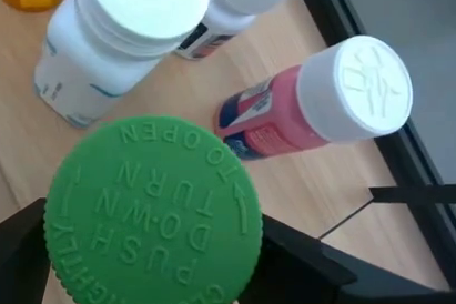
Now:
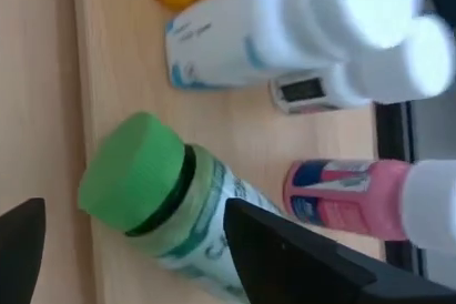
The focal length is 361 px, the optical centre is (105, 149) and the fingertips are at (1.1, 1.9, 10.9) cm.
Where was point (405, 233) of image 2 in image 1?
[322, 134]
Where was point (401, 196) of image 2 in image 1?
[298, 99]
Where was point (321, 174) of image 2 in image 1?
[237, 108]
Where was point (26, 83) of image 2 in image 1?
out of view
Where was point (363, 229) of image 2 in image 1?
[289, 146]
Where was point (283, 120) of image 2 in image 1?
[193, 67]
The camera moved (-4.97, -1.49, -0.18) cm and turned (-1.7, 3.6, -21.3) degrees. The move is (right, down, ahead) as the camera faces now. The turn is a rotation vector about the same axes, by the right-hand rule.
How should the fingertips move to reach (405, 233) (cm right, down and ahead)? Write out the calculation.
Match in image 1: (322, 134)
Lens distortion: small
Corrected for the turn = (322, 134) rotated by (1.7, -3.6, 21.3) degrees = (285, 197)
Shift in x = 285 - 405 = -120 px
Pixels from centre = 285 - 105 = 180 px
Depth = (focal length * move right - pixels from centre * move ahead) / shift = (361 * (-4.97) - 180 * (-0.18)) / (-120) = (-1794.17 - (-32.4)) / (-120) = -1761.77 / (-120) = 14.7 cm
Right of the camera ~ 12.4 cm
Down from the camera ~ 3.5 cm
Offset = (right, down, depth) - fingertips = (12.4, 3.5, 14.7) - (1.1, 1.9, 10.9) = (11.3, 1.6, 3.8) cm
If I closed now, would that point be between the fingertips? no
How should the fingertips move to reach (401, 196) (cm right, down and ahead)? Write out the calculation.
Match in image 1: (298, 99)
Lens distortion: small
Corrected for the turn = (298, 99) rotated by (1.7, -3.6, 21.3) degrees = (277, 157)
Shift in x = 277 - 401 = -124 px
Pixels from centre = 277 - 105 = 172 px
Depth = (focal length * move right - pixels from centre * move ahead) / shift = (361 * (-4.97) - 172 * (-0.18)) / (-124) = (-1794.17 - (-30.96)) / (-124) = -1763.21 / (-124) = 14.2 cm
Right of the camera ~ 11.8 cm
Down from the camera ~ 1.9 cm
Offset = (right, down, depth) - fingertips = (11.8, 1.9, 14.2) - (1.1, 1.9, 10.9) = (10.7, 0.0, 3.3) cm
If I closed now, would that point be between the fingertips? no
